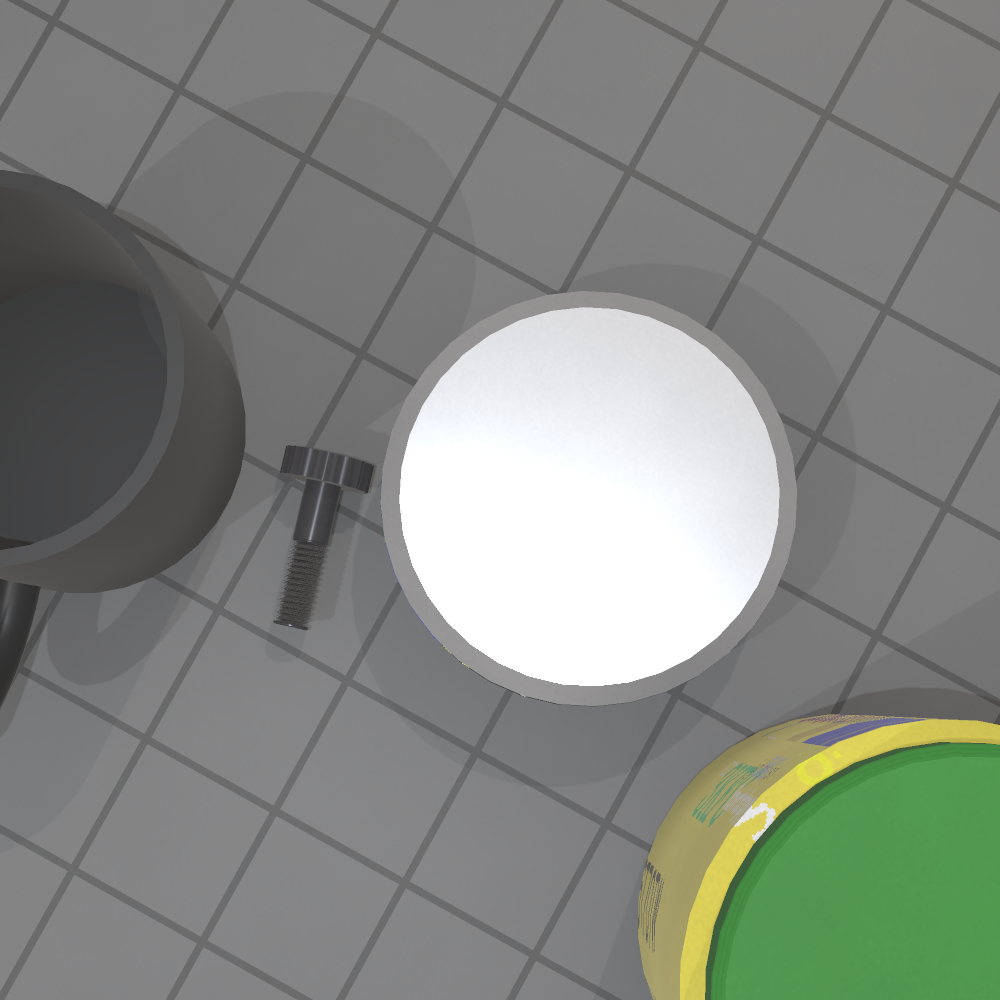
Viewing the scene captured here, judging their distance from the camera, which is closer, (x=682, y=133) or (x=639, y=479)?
(x=639, y=479)

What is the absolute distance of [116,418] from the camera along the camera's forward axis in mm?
530

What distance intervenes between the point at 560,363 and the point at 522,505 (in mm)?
30

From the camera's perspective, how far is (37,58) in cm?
54.1

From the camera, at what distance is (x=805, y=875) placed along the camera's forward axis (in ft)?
1.236

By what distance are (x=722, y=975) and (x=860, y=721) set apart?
0.265 feet

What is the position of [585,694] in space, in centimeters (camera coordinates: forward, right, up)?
(49.6, 1.7, -3.9)

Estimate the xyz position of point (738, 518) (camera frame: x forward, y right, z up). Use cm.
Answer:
(49.7, 4.8, -0.4)

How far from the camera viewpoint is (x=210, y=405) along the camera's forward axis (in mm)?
470

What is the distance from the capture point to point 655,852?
1.660ft

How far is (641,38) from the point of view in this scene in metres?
0.541

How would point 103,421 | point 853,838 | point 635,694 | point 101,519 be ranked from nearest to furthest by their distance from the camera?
point 853,838 → point 101,519 → point 635,694 → point 103,421

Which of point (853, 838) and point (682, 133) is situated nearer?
point (853, 838)

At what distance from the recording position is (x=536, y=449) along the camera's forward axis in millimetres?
498

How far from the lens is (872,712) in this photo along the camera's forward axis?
52.9cm

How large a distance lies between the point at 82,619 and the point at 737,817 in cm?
18.4

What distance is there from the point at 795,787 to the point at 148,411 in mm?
194
